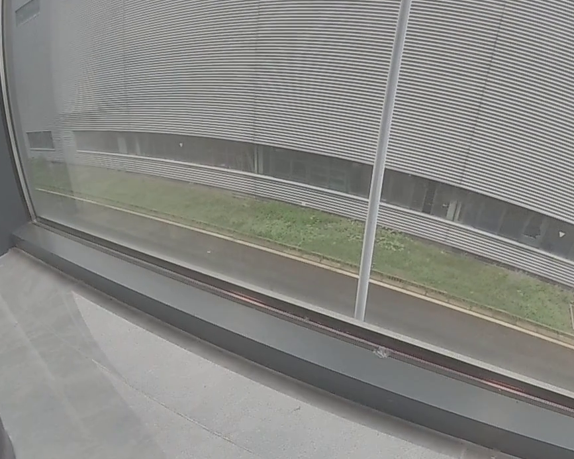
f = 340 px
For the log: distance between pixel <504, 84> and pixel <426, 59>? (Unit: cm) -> 8.1cm
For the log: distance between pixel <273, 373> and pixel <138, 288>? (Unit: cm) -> 29.1cm
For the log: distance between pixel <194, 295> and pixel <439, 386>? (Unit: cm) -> 40.6cm
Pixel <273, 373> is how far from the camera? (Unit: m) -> 0.469m
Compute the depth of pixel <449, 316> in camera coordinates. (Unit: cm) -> 39.4cm
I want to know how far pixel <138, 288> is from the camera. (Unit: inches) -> 23.7in
